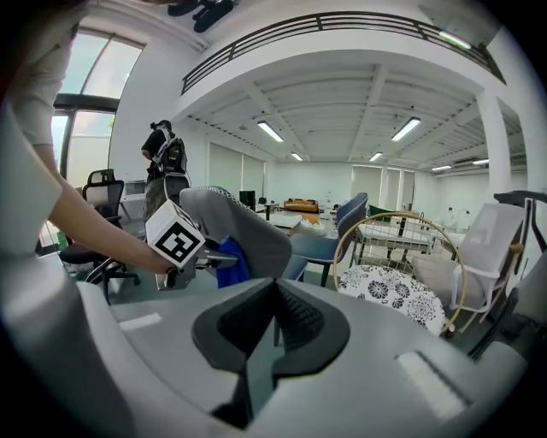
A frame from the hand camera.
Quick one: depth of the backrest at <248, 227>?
The z-distance from the camera to the backrest at <248, 227> is 1.0 feet.
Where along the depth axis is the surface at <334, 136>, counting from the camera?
The distance between the camera and the surface at <334, 136> comes out to 11.1 feet.
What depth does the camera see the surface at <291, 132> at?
The estimated depth of the surface at <291, 132> from the camera is 10.7 feet.
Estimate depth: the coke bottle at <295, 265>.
I don't see any coke bottle in this image.
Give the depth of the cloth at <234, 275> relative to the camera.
Seen from the camera, the cloth at <234, 275> lies at a depth of 0.9 feet.
